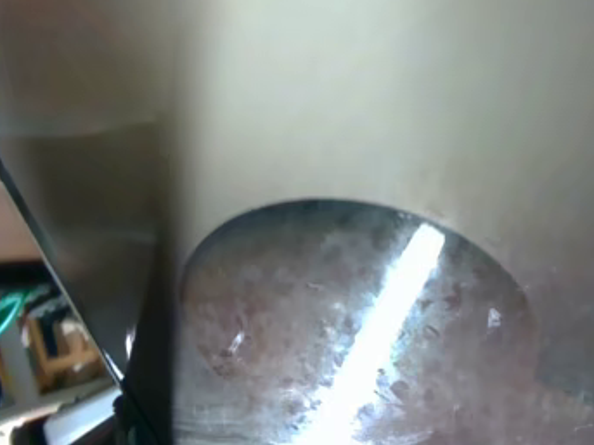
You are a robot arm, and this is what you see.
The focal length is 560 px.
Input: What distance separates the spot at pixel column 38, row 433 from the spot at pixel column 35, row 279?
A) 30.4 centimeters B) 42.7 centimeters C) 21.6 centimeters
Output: A) 30.4 centimeters
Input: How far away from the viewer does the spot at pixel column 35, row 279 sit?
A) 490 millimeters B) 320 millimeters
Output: A) 490 millimeters
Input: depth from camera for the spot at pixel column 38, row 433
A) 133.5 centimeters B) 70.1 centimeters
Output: B) 70.1 centimeters
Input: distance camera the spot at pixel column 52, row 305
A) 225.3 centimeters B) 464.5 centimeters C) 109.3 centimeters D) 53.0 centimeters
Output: D) 53.0 centimeters
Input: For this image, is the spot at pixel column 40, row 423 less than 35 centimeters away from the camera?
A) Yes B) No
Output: B) No
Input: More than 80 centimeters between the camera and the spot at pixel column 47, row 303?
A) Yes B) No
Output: B) No
